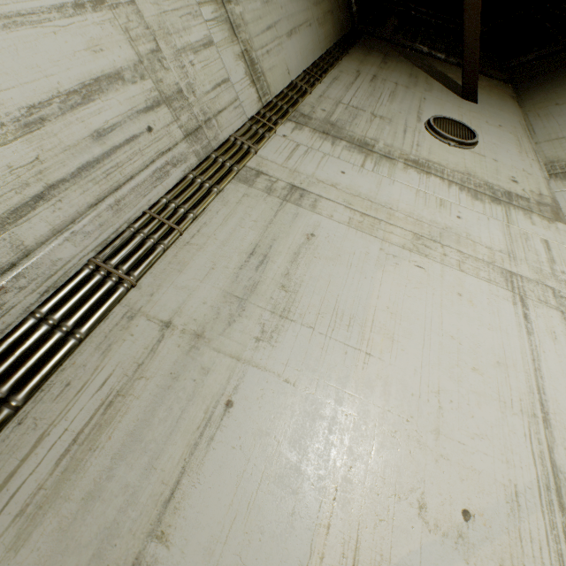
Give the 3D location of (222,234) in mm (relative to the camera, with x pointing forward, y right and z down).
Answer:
(2338, -500, -398)

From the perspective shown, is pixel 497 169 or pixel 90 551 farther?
pixel 497 169

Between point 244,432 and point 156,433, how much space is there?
1.48 feet

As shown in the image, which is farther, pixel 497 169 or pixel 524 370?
pixel 497 169

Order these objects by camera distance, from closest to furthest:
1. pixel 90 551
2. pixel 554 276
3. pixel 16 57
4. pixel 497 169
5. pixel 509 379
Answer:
pixel 90 551 < pixel 16 57 < pixel 509 379 < pixel 554 276 < pixel 497 169

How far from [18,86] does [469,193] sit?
13.8ft

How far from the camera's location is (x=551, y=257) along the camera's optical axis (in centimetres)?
299

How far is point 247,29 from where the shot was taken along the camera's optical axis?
342cm

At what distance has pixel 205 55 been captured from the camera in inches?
112

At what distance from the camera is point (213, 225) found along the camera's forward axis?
7.80ft

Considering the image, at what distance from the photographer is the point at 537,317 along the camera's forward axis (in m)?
2.45

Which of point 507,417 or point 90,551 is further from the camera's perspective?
point 507,417

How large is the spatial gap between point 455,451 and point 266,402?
1.16 meters

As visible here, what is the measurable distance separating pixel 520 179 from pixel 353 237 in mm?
3116

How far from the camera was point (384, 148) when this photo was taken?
3736 millimetres

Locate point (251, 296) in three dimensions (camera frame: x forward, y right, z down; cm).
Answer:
(204, -23, 10)

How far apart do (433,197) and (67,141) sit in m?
3.44

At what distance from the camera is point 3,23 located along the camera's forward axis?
1.57 metres

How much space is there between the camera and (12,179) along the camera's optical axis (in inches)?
62.8

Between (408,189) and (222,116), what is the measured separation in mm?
2221

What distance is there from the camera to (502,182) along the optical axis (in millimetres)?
3781

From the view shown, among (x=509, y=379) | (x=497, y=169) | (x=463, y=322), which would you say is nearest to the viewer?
(x=509, y=379)

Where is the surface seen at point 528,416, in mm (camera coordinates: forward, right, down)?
(1894, 1642, 896)
